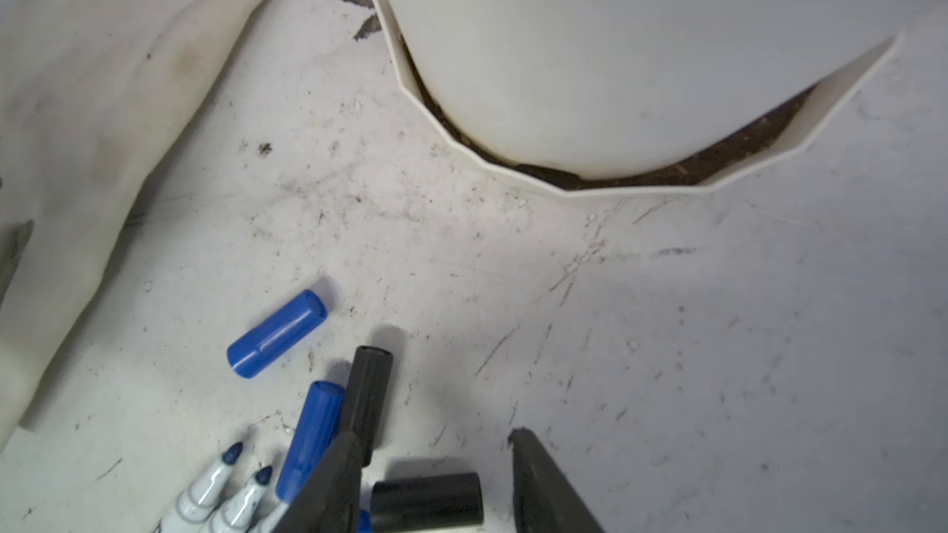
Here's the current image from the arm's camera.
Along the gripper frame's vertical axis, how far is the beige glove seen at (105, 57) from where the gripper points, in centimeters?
8.6 centimeters up.

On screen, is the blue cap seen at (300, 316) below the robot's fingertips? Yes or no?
No.

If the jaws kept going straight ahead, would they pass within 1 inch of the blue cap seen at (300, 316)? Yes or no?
No.

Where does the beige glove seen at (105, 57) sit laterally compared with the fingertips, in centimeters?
13.7 centimeters to the left.

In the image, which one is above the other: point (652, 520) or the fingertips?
The fingertips.

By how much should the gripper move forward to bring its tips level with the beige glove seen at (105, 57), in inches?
4.4 inches.

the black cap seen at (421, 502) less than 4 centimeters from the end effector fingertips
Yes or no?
Yes.

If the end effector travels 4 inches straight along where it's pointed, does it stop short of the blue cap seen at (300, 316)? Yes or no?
No.

